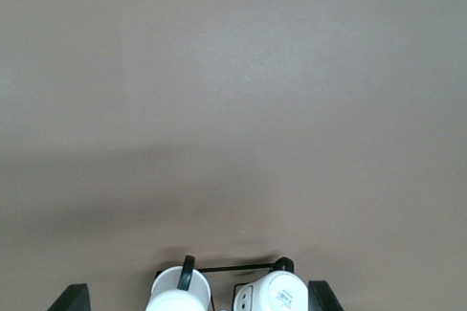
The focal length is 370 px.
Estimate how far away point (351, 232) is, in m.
0.651
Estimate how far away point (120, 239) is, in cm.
63.8
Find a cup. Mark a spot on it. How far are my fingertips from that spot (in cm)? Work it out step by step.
Where the fingertips would meet: pixel (200, 288), depth ≈ 16.4 cm
Cup: pixel (176, 310), depth ≈ 50.3 cm
Ahead = object depth - fingertip depth = 50.3 - 16.4 = 33.9 cm
Right of the fingertips ≈ -5.4 cm
Down from the fingertips ≈ 15.4 cm
Straight-line distance = sqrt(ahead^2 + right^2 + down^2) = sqrt(33.9^2 + (-5.4)^2 + 15.4^2) = 37.6 cm
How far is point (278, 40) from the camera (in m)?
0.591
